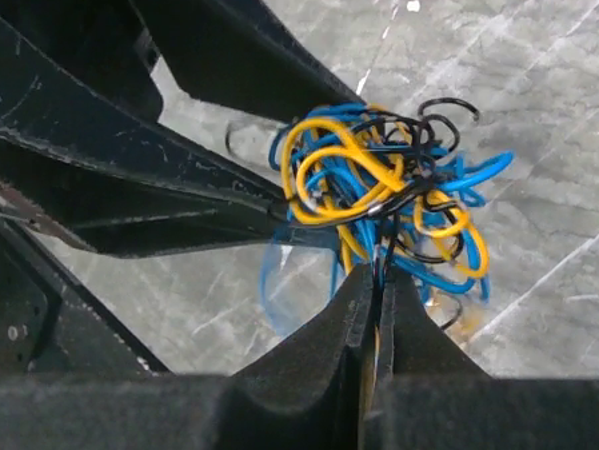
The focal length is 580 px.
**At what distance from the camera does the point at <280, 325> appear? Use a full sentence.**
The camera sees the point at <280, 325> at a depth of 32.7 cm.

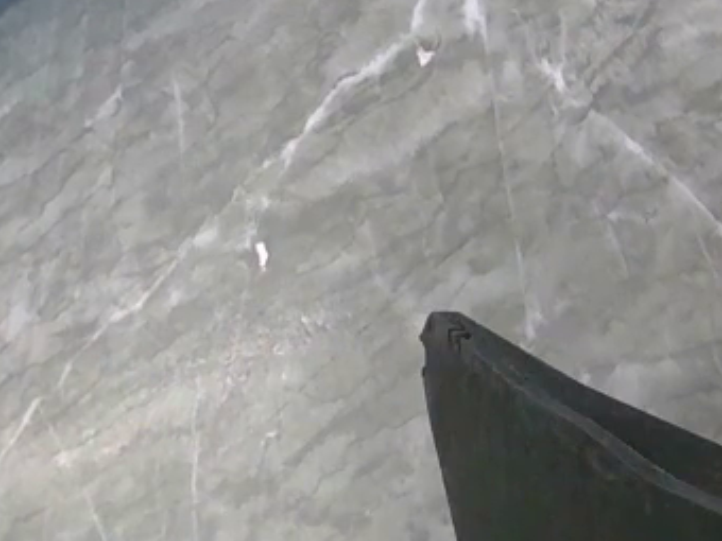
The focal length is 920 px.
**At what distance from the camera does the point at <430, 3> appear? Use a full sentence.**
The camera sees the point at <430, 3> at a depth of 27.0 cm.

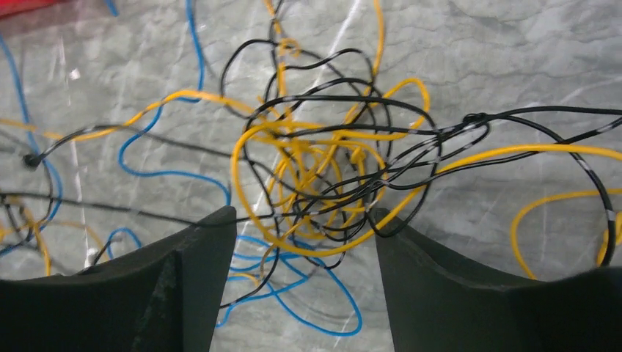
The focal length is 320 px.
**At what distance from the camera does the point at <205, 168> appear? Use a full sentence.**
The camera sees the point at <205, 168> at a depth of 18.1 cm.

